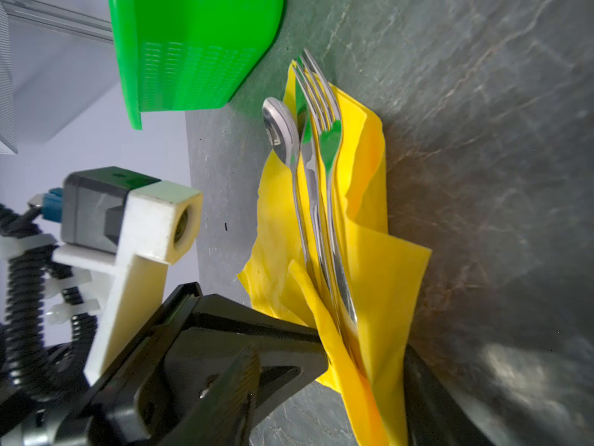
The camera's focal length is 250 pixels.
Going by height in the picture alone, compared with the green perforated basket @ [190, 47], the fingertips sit lower.
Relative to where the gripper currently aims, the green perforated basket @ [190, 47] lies 89 millimeters left and 106 millimeters up.
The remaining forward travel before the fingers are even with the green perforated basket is 135 millimeters.
